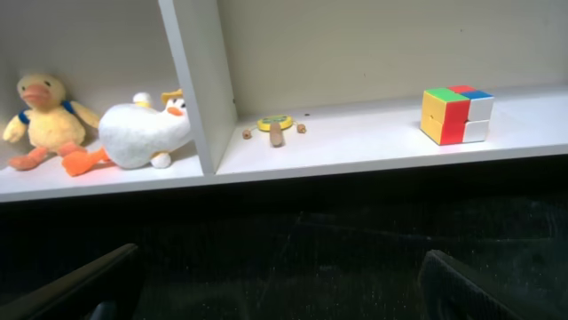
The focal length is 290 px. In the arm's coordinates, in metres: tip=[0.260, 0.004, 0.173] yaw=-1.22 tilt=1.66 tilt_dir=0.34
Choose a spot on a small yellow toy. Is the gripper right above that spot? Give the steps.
Small yellow toy: pixel (51, 124)
Going straight down, the gripper lands: below the image
Error right in the image ≈ -0.337 m
Error up in the image ≈ 0.267 m
Image right, in the arm's axes = (cos(yaw), sin(yaw)) = (cos(-1.22), sin(-1.22)) = (0.344, -0.939)
Image up, in the arm's axes = (-sin(yaw), cos(yaw)) = (0.939, 0.344)
Move = error right × image right + error up × image up = -0.337 × (0.344, -0.939) + 0.267 × (0.939, 0.344) = (0.135, 0.408) m
Goal = tip + move = (0.260, 0.004) + (0.135, 0.408) = (0.395, 0.412) m
Distance to move = √(0.135² + 0.408²) = 0.430 m
Lined up (within 0.02 m)? 0.430 ≥ 0.02, so no
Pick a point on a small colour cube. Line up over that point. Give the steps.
Small colour cube: pixel (456, 106)
Going straight down, the gripper lands: below the image
Error right in the image ≈ 0.160 m
Error up in the image ≈ 0.232 m
Image right, in the arm's axes = (cos(yaw), sin(yaw)) = (cos(-1.22), sin(-1.22)) = (0.344, -0.939)
Image up, in the arm's axes = (-sin(yaw), cos(yaw)) = (0.939, 0.344)
Move = error right × image right + error up × image up = 0.160 × (0.344, -0.939) + 0.232 × (0.939, 0.344) = (0.273, -0.070) m
Goal = tip + move = (0.260, 0.004) + (0.273, -0.070) = (0.533, -0.066) m
Distance to move = √(0.273² + (-0.070)²) = 0.282 m
Lined up before moving (within 0.02 m)? 0.282 ≥ 0.02, so no
